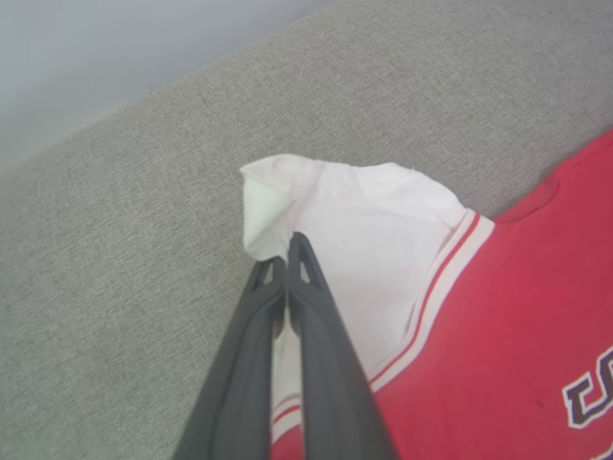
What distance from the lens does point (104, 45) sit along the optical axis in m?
0.313

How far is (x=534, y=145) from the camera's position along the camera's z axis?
20.8 centimetres

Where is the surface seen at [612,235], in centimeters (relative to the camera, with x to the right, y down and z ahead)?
(18.8, 0.3, 18.6)

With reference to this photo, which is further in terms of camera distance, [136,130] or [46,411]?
[136,130]

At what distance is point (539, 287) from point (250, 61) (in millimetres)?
245

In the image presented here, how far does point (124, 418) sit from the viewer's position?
6.16 inches

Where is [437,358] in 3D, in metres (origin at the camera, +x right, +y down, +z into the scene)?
(0.071, 0.069, 0.169)

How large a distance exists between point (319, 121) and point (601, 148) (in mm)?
193

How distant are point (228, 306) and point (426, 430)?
119mm

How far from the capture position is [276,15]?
38.4 centimetres

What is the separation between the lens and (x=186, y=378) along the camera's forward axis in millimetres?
162

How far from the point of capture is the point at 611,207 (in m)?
0.192

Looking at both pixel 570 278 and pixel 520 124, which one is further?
pixel 520 124

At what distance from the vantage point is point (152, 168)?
199 mm

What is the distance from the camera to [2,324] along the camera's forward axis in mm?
168

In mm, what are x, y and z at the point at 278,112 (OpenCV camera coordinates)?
(-19, -82, 213)

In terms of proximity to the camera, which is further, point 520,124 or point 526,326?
point 520,124

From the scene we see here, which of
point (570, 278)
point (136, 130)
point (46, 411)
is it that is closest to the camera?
point (46, 411)

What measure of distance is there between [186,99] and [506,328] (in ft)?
0.823

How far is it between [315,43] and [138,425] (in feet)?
0.903

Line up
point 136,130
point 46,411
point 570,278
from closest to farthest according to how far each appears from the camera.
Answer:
1. point 46,411
2. point 570,278
3. point 136,130

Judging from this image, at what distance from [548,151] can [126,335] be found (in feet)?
0.947

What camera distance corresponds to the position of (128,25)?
307mm
